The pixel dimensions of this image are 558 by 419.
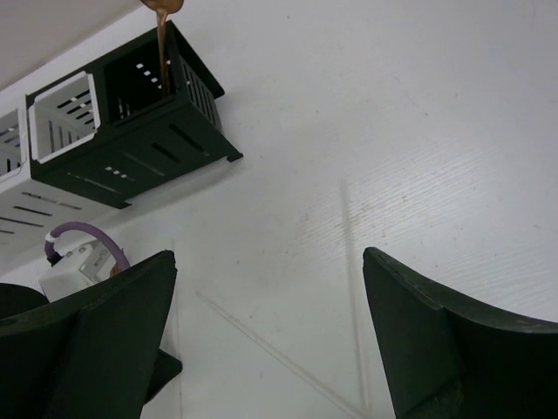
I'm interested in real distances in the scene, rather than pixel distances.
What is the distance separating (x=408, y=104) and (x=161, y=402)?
0.44 m

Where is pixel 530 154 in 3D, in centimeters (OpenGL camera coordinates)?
(25.1, 5.7, -34.2)

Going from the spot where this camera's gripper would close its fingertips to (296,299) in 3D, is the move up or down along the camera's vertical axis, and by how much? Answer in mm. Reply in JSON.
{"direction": "down", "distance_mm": 76}

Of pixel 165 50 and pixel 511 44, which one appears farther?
pixel 511 44

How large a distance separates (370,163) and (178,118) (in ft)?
0.69

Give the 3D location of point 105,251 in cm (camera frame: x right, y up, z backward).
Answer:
(-16.1, -3.6, -31.3)

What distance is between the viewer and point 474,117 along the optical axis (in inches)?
14.41

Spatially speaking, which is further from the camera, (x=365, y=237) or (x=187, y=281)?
(x=187, y=281)

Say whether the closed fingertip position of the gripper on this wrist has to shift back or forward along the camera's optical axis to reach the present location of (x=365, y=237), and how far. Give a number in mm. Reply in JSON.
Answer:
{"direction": "forward", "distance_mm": 219}

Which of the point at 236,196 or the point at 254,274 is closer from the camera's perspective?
the point at 254,274

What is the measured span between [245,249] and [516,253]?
0.909 ft

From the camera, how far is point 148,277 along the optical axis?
12.0 centimetres

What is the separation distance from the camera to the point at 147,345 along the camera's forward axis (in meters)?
0.12

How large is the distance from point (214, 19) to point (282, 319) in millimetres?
431

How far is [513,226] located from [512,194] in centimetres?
3.3

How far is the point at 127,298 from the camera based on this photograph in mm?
104

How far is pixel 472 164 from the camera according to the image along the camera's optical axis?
35.5cm

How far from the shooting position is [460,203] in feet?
1.15

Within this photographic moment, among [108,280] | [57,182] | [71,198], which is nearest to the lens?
[108,280]

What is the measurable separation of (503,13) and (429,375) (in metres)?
0.46

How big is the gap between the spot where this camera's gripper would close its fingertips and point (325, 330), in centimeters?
23.8

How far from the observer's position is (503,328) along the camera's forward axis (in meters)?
0.06

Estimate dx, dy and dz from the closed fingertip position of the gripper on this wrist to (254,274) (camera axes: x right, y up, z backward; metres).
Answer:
(-0.025, -0.052, -0.243)

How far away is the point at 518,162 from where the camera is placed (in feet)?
1.13

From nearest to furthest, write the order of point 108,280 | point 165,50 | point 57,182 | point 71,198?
point 108,280, point 165,50, point 57,182, point 71,198

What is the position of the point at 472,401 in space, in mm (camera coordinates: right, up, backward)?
(38, -38, -67)

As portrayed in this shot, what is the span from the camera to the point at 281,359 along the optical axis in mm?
362
